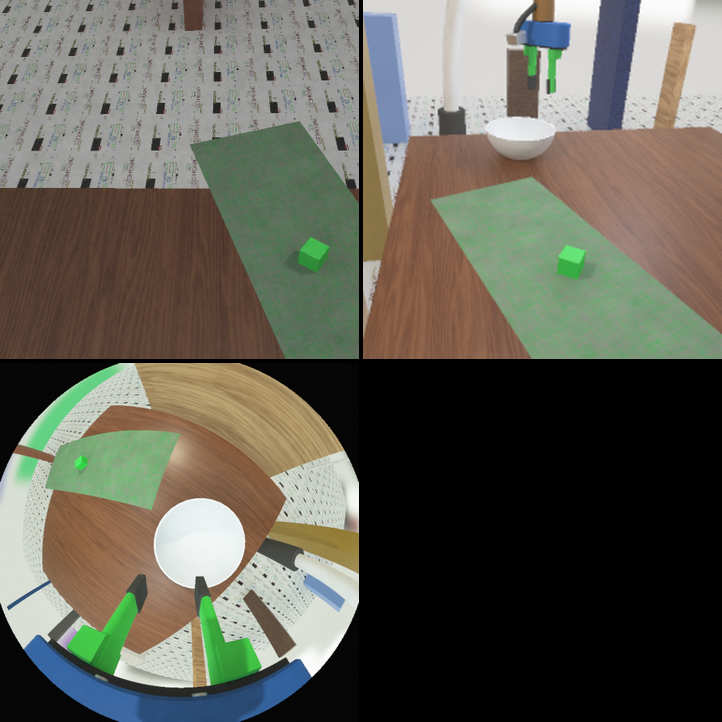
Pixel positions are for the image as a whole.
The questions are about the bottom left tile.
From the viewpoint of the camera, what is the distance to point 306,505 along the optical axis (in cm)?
103.4

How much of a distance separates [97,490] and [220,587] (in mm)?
467

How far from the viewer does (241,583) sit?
1.31 metres

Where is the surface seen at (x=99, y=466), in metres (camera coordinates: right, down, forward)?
(-0.255, -0.240, 0.256)

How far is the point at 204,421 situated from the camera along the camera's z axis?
1.146 ft

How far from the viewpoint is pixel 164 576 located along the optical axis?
1.022 feet

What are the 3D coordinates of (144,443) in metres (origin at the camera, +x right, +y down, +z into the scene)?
(-0.099, -0.282, 0.241)

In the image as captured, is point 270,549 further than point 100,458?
Yes

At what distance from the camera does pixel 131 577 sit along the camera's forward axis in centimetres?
31.8

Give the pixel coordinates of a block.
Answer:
[81, 462]

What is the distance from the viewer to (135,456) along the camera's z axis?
25.0cm

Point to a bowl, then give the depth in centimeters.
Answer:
(199, 542), 28.6 centimeters

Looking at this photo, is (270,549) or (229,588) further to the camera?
(229,588)

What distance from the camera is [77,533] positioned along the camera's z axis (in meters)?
0.30

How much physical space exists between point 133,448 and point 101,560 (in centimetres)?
35.2

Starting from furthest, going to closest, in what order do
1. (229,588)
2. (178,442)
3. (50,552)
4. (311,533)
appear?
(229,588), (311,533), (50,552), (178,442)

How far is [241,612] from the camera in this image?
4.619 feet

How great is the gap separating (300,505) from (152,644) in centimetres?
232.1

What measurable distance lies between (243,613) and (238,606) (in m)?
0.21
